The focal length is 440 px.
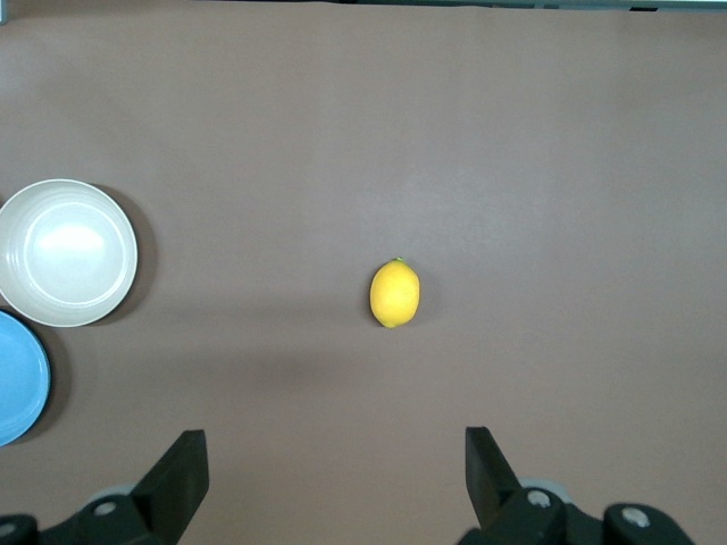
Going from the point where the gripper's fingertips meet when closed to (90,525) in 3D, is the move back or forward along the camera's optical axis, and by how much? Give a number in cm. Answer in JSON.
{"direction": "back", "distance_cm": 6.6}

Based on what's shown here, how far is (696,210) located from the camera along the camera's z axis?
0.615 m

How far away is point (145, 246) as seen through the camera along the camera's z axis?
1.998ft

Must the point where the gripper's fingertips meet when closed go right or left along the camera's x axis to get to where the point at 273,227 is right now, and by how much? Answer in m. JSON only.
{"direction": "left", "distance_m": 0.118}

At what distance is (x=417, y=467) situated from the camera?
625 mm

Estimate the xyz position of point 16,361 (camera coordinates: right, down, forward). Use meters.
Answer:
(-0.487, 0.122, 0.606)

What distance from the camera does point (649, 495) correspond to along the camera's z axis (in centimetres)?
63.0

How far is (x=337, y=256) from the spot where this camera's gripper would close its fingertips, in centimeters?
45.8

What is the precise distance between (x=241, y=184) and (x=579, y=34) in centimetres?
51.4

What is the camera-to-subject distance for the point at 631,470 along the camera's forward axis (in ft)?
2.061

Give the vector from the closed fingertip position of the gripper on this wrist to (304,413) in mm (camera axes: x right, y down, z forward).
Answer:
(-76, 138, 457)

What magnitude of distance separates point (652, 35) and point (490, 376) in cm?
52.6

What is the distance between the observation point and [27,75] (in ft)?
1.960

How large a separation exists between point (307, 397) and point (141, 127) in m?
0.441

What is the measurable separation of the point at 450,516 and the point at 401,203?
452mm

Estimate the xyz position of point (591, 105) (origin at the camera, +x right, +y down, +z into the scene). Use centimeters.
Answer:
(31.4, -23.6, 60.8)

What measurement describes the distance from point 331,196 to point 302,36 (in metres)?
0.223

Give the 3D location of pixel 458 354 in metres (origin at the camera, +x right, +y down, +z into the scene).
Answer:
(0.130, 0.114, 0.620)

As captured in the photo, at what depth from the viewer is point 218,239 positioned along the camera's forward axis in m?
0.610

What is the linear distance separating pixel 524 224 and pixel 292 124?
0.350m

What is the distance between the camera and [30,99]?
599mm

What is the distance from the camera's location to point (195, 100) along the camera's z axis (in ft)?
1.976
